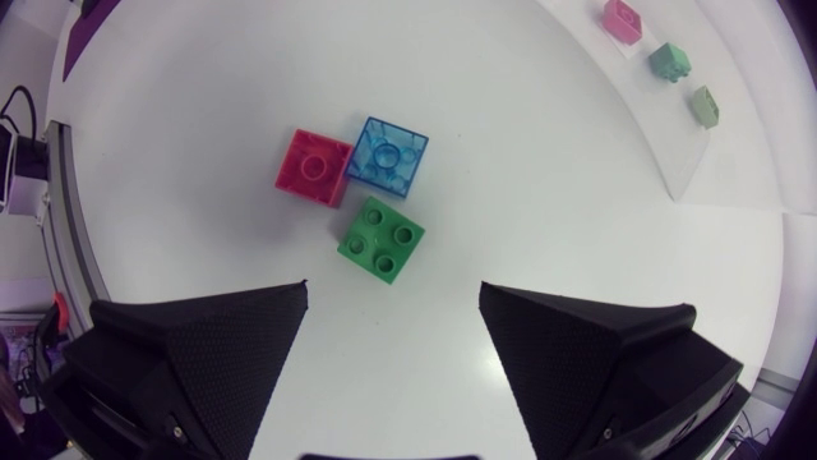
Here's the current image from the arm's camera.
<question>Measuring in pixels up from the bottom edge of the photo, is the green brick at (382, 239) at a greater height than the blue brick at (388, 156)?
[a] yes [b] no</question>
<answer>[b]</answer>
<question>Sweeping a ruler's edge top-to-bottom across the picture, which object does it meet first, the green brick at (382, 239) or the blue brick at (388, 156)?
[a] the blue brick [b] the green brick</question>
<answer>[a]</answer>
